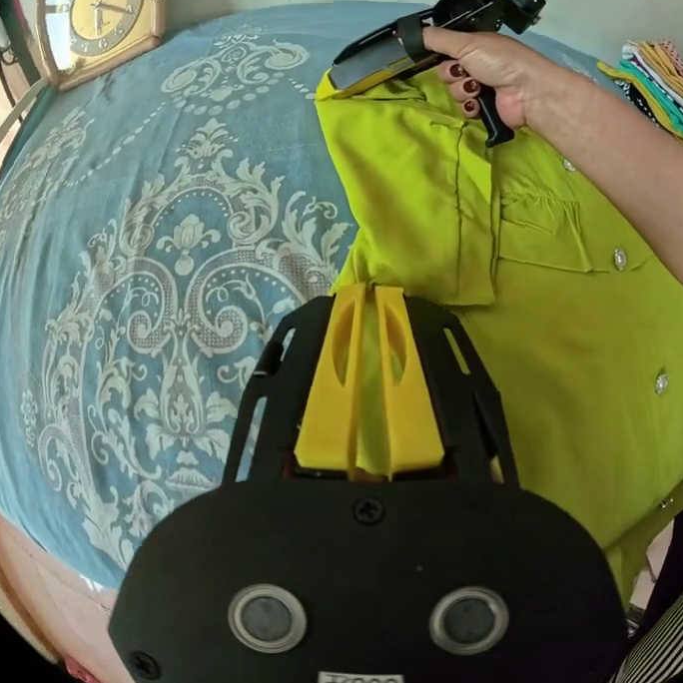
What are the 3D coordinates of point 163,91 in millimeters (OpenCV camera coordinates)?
(-357, -447, 329)

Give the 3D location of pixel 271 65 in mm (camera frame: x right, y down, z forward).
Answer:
(-140, -471, 329)

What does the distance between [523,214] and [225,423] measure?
1.228ft

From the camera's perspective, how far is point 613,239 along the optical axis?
244mm

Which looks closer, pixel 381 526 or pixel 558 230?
pixel 381 526

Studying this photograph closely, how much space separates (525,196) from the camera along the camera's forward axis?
10.15 inches

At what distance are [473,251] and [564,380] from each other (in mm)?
157

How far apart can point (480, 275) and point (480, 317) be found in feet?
0.13

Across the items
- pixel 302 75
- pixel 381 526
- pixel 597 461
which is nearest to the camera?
pixel 381 526

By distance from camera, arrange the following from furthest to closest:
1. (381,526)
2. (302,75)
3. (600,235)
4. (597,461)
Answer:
(302,75)
(600,235)
(597,461)
(381,526)

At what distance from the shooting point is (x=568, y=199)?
257 mm

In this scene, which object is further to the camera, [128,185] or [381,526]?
[128,185]

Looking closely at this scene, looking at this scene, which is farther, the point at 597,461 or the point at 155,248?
the point at 155,248

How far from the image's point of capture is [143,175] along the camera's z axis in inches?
11.28

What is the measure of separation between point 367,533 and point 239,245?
27.4cm

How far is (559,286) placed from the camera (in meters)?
0.24

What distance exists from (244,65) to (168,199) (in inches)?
12.89

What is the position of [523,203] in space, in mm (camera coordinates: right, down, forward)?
(212, -157, 256)

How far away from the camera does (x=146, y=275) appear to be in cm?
25.6

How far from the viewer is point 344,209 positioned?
0.882 feet

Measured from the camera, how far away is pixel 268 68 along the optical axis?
327mm

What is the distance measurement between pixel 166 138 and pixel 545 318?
0.55 m

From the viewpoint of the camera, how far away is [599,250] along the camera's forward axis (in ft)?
0.79
